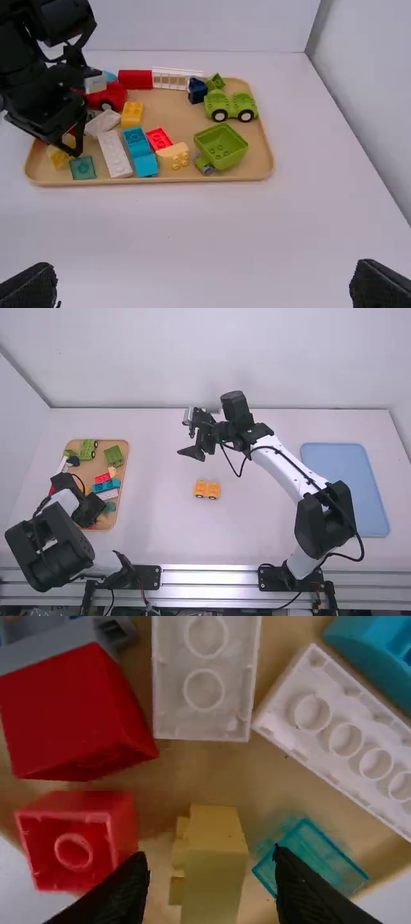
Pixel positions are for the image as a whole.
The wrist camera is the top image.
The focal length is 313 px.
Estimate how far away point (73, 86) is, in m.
0.410
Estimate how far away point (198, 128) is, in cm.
55.1
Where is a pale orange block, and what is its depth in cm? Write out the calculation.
Position in the image: (173, 155)
Endpoints: (160, 162), (189, 151)
Span in the image = sqrt((189 - 160)**2 + (162 - 151)**2) = 31 px
Real span ~ 4.7 cm
Distance from the camera = focal length * real span / span in the image = 313 * 4.7 / 31 = 47.5 cm
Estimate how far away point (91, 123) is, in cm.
51.9
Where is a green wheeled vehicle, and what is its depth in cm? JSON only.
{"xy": [232, 104], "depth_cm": 56.7}
